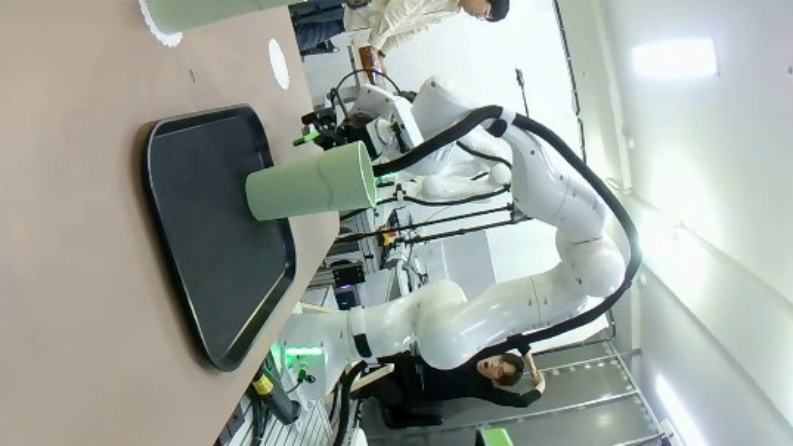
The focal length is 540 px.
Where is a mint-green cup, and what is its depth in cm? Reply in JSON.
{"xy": [334, 179], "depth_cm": 64.4}
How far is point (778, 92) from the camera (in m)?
1.745
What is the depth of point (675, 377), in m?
3.279
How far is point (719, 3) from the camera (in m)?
2.004
